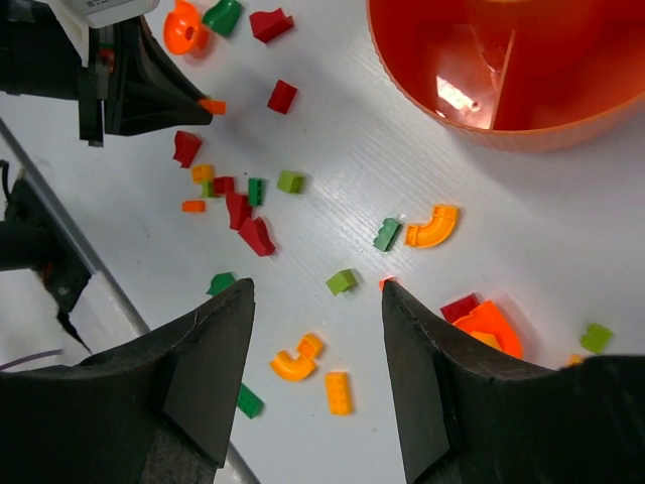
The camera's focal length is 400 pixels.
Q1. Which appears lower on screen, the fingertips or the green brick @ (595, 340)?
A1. the green brick @ (595, 340)

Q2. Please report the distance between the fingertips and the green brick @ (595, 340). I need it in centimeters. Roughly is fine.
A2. 18 cm

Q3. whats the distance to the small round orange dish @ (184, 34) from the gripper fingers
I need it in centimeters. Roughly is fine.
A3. 33 cm

